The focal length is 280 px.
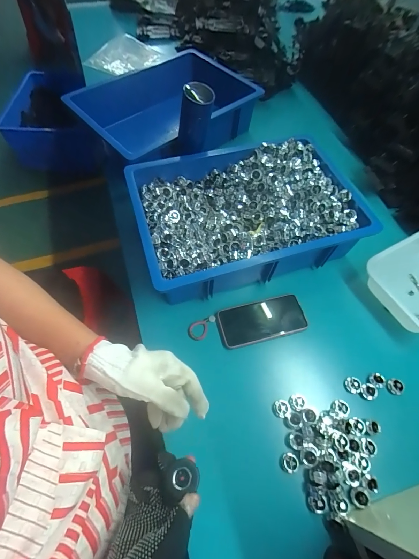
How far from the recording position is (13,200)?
1.84 m

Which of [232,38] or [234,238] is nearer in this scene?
[234,238]

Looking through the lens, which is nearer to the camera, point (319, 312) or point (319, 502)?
point (319, 502)

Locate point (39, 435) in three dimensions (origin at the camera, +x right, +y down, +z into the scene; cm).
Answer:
(-15.9, 14.6, 25.9)

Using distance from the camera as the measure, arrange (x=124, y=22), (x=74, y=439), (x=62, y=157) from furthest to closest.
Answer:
(x=62, y=157)
(x=124, y=22)
(x=74, y=439)

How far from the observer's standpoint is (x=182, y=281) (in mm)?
469

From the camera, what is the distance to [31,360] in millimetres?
283

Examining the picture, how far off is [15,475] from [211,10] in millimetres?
1767

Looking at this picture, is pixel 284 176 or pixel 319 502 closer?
pixel 319 502

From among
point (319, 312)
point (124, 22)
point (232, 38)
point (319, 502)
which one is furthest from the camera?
point (124, 22)

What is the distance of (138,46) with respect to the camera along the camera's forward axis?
1.20 meters

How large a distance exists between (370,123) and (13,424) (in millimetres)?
1218

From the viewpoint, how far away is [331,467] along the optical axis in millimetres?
420

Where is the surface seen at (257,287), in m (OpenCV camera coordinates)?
(0.106, 0.017, 0.610)

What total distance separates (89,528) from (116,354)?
16.7 centimetres

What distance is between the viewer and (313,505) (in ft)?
1.34

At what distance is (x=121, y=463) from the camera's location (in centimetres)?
33.5

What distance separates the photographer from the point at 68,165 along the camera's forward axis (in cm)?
185.8

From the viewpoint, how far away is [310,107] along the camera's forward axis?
38.19 inches

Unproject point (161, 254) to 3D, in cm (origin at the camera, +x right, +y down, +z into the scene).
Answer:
(-9.3, -4.8, 53.0)

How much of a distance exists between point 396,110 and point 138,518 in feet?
3.48

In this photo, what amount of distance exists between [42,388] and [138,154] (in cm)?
52.4

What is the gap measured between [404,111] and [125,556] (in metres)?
1.07
